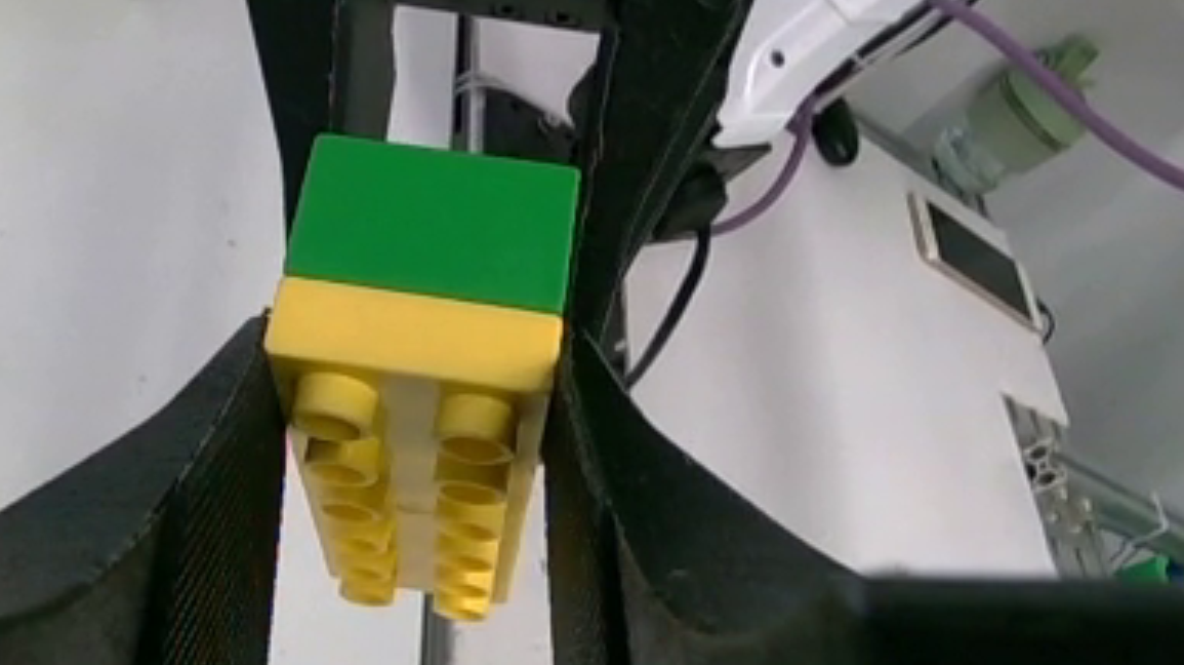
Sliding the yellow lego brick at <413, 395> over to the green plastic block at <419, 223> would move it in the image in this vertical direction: up.
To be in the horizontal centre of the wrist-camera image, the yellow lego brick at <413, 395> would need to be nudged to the right.
